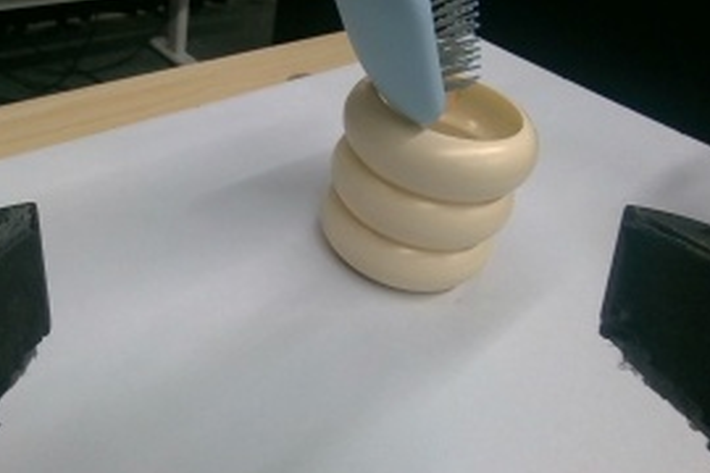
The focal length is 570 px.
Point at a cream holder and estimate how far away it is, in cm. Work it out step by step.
Pixel: (419, 206)
Edges: (332, 161), (511, 203)
Apparent size = sqrt((511 - 332)**2 + (203 - 161)**2) = 184 px
Physical size ~ 9.6 cm
Depth = focal length * physical size / apparent size = 570 * 9.6 / 184 = 29.7 cm
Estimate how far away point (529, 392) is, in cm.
28.1
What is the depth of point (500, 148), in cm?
27.0
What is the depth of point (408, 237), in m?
0.293
